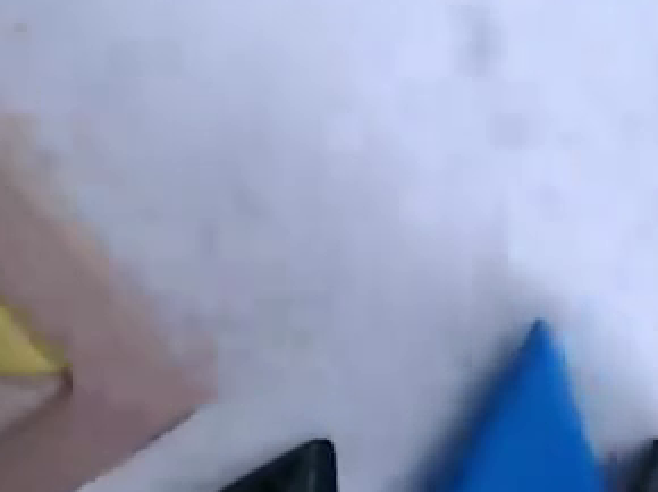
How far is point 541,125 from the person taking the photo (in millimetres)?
101

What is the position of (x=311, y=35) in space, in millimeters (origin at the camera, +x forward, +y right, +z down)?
(99, -2, -20)

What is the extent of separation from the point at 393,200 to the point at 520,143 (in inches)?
0.55

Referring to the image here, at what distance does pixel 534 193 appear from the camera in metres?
0.103

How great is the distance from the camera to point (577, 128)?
101 millimetres

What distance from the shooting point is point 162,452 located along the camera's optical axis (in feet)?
0.373

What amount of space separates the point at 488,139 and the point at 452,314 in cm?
1.9

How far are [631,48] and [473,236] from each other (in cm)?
2.4

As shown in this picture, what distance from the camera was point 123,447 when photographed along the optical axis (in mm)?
105

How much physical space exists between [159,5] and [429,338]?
0.043 meters

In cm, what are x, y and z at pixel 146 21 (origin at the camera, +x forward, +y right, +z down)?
(10.0, -1.7, -2.1)

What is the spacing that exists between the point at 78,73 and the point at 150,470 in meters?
0.044

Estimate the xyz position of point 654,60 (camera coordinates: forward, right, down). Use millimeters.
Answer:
(98, 31, -18)

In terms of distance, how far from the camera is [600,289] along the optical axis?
0.106 meters

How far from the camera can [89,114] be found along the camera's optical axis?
102 millimetres

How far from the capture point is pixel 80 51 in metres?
0.100

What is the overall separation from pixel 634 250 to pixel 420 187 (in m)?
0.023

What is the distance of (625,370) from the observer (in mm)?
108
